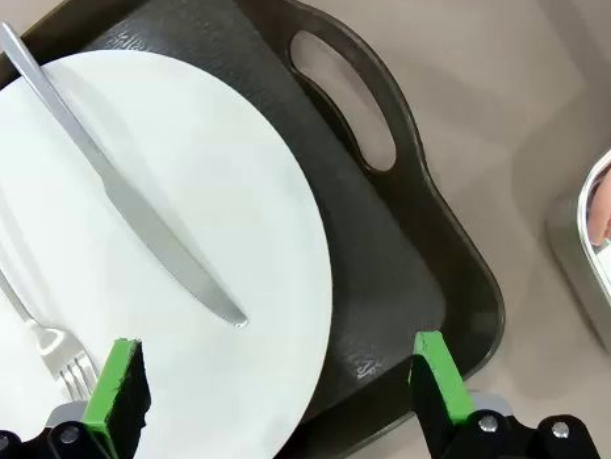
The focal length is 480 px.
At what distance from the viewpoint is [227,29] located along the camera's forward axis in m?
0.252

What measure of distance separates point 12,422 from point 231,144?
204 mm

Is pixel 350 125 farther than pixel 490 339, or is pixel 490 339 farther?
pixel 350 125

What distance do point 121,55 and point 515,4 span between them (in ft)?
0.759

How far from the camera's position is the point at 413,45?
24.8cm

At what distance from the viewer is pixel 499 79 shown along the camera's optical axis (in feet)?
0.802

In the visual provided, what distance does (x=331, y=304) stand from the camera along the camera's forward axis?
216 millimetres

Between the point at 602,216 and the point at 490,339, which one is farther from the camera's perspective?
the point at 490,339

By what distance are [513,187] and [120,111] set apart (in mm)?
211

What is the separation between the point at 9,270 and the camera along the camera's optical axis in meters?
0.232

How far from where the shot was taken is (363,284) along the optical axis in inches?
9.35

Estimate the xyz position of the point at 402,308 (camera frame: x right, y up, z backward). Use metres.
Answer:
(0.049, -0.039, -0.234)

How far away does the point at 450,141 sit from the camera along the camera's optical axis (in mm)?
243

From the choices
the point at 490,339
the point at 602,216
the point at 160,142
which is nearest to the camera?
the point at 602,216

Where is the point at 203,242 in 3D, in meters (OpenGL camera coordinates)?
(-0.050, -0.007, -0.229)

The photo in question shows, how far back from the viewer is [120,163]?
22.9 cm

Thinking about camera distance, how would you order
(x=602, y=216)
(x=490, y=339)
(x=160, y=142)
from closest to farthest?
(x=602, y=216)
(x=490, y=339)
(x=160, y=142)

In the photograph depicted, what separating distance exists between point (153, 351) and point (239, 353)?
4.5cm

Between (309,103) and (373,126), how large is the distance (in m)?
0.036

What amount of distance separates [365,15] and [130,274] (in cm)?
19.1

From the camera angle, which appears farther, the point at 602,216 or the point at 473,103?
the point at 473,103

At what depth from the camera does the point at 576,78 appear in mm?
243

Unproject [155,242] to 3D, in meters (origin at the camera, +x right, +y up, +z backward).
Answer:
(-0.074, -0.007, -0.230)
